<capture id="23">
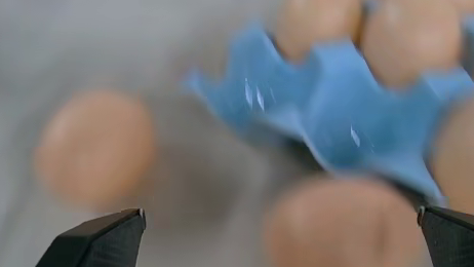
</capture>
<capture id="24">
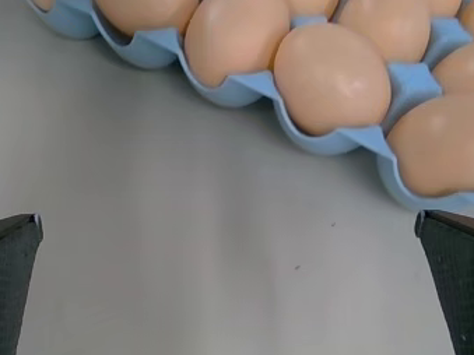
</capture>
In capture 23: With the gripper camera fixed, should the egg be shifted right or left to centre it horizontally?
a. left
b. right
b. right
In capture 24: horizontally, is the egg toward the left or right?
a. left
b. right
b. right
